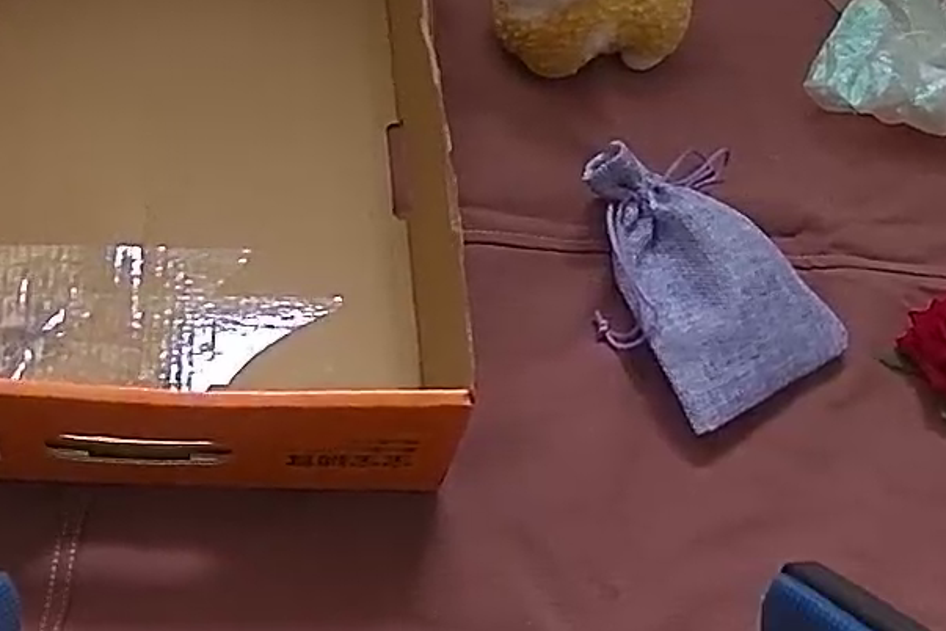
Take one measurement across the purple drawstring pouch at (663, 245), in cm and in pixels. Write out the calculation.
Real span: about 12.5 cm
Edge pixels: (599, 152), (768, 396)
Span in pixels = sqrt((768 - 599)^2 + (396 - 152)^2) = 297 px
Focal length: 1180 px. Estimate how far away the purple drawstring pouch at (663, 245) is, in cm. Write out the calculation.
Distance = focal length * real span / span in pixels = 1180 * 12.5 / 297 = 49.7 cm
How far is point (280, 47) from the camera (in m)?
0.569
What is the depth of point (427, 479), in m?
0.423
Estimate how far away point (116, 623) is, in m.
0.390
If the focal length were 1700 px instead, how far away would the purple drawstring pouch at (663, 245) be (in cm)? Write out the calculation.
Distance = focal length * real span / span in pixels = 1700 * 12.5 / 297 = 71.5 cm
